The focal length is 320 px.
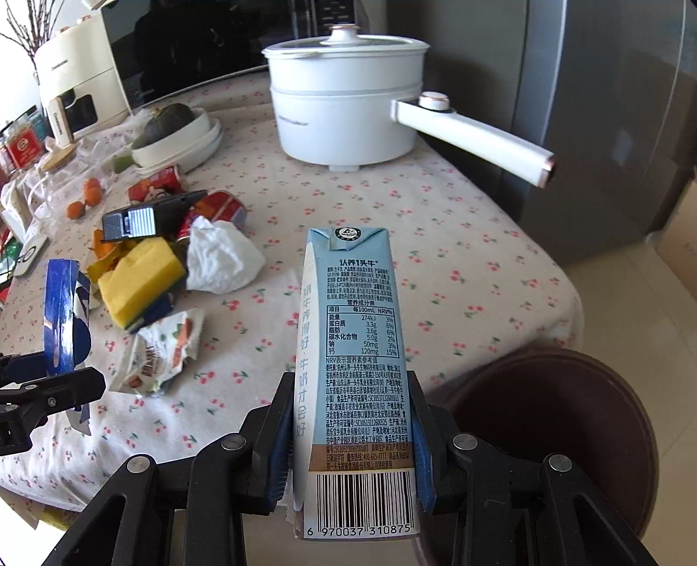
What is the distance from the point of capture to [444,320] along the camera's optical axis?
0.26 m

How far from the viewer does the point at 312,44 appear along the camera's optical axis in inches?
14.75

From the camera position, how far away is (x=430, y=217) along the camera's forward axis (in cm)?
35.5

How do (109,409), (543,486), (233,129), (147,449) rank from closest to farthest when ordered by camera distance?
(543,486)
(147,449)
(109,409)
(233,129)

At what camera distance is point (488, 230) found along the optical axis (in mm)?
338

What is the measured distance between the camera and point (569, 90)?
0.984 feet

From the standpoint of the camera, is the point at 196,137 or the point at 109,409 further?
the point at 196,137

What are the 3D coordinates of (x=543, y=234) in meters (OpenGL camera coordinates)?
(0.358, 0.111, -0.523)

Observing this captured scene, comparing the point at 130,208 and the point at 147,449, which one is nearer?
the point at 147,449

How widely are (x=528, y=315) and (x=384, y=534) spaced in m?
0.25

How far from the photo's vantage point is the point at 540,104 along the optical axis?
0.34 meters

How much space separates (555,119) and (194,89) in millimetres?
617

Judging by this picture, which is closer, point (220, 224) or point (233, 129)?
point (220, 224)

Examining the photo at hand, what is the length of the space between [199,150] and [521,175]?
1.506ft

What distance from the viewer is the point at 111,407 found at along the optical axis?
228 mm

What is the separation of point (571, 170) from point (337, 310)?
1.737ft

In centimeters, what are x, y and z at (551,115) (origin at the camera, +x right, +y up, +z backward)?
(27.3, 24.4, -33.0)

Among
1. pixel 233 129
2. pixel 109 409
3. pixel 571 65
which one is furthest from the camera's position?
pixel 233 129

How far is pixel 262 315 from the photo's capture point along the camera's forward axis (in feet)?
0.90

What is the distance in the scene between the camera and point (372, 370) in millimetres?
86

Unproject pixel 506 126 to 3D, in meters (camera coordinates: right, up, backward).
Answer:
(0.250, 0.269, -0.426)

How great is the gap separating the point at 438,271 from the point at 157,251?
0.27 m

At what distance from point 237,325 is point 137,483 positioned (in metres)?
0.23
